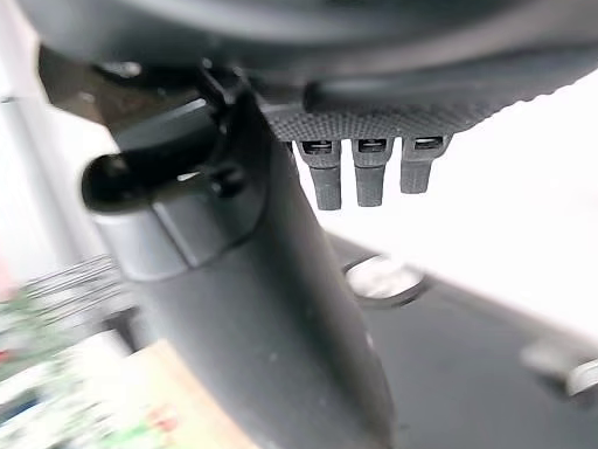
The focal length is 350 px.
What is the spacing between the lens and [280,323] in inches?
2.87

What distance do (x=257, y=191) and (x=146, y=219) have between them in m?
0.019

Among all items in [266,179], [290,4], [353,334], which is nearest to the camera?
[290,4]

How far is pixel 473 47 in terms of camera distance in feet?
0.156

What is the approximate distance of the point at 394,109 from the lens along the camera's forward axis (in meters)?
0.067

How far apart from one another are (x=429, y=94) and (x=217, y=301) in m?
0.053

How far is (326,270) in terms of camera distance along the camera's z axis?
0.268 ft

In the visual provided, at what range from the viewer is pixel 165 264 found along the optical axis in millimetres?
62

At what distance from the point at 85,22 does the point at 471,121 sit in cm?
7.3

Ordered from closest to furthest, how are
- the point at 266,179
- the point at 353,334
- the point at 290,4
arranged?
the point at 290,4, the point at 266,179, the point at 353,334

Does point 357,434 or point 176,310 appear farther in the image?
point 357,434

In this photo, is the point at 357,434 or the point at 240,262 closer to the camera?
the point at 240,262

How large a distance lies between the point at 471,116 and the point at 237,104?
48 mm

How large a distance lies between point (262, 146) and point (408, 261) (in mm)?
805

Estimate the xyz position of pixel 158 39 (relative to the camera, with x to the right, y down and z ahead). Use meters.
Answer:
(-0.019, -0.025, 0.051)

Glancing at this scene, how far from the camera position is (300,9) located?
0.147 ft

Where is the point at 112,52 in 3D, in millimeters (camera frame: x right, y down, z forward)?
(-26, -24, 53)

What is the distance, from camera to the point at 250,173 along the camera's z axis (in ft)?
0.207

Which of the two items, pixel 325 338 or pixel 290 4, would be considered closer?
pixel 290 4

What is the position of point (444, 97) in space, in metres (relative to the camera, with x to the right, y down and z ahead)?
(0.025, -0.022, 0.060)

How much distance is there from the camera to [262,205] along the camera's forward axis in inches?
2.54

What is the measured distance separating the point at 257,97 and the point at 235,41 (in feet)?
0.053

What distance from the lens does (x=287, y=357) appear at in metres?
0.076
